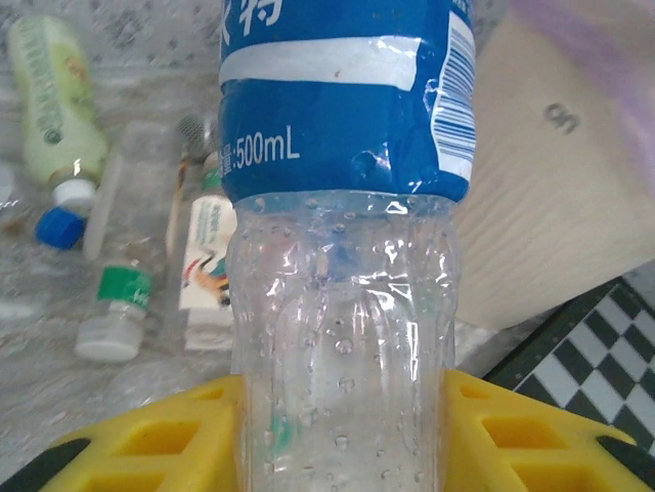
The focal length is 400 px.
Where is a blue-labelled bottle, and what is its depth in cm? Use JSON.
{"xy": [346, 148], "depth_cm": 7.1}
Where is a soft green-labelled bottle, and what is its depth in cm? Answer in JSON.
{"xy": [64, 153], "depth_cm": 32.0}
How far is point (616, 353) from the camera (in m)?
0.44
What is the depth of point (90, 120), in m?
0.35
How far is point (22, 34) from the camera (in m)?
0.37
